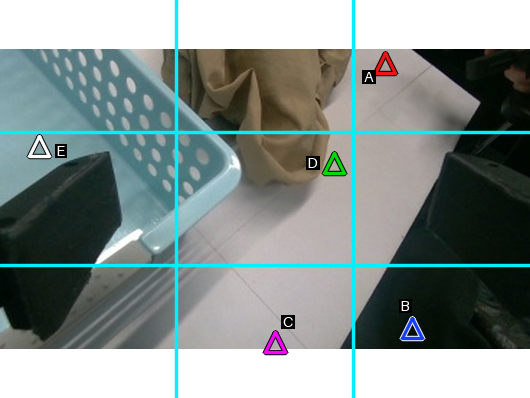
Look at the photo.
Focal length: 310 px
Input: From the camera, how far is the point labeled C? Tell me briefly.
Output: Depth: 20.2 centimetres.
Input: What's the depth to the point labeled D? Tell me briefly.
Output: The point labeled D sits about 31.8 centimetres away.
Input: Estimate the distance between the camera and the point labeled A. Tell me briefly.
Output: I'd say 49.7 centimetres.
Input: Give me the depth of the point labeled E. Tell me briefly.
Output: Approximately 20.5 centimetres.
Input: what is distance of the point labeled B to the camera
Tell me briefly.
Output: Roughly 25.1 centimetres from the viewpoint.
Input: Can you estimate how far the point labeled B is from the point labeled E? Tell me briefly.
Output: Estimated: 30.6 centimetres.
